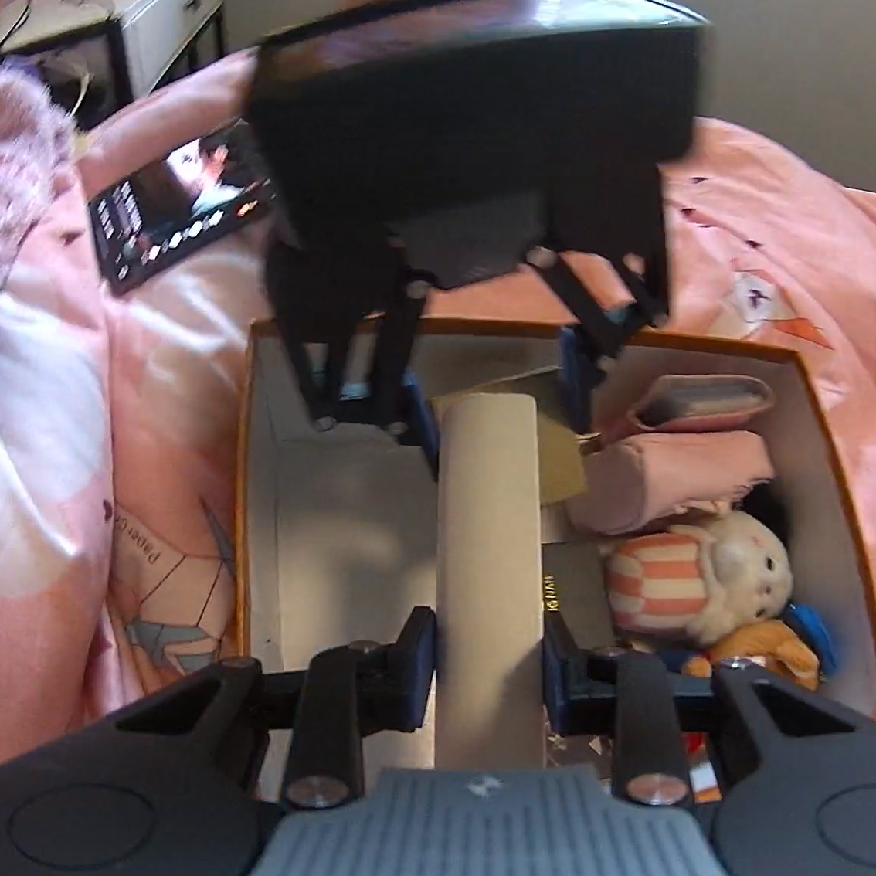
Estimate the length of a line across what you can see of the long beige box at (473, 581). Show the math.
Actual size ~ 2.5 cm
Edge pixels: (437, 581), (541, 581)
Size in the image = 541 - 437 = 104 px
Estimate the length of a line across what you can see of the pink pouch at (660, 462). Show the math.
Actual size ~ 4.3 cm
Edge pixels: (652, 433), (676, 514)
Size in the image = sqrt((676 - 652)**2 + (514 - 433)**2) = 84 px
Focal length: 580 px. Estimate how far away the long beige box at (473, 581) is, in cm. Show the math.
Depth = focal length * actual size / size in the image = 580 * 2.5 / 104 = 13.9 cm
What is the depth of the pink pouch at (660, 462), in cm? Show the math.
Depth = focal length * actual size / size in the image = 580 * 4.3 / 84 = 29.7 cm
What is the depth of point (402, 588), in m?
0.294
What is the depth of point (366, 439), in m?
0.330
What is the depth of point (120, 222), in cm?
25.7
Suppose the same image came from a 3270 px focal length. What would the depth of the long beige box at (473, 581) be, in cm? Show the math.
Depth = focal length * actual size / size in the image = 3270 * 2.5 / 104 = 78.6 cm
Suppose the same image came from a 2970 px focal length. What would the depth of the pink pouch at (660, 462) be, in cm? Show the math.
Depth = focal length * actual size / size in the image = 2970 * 4.3 / 84 = 152.0 cm
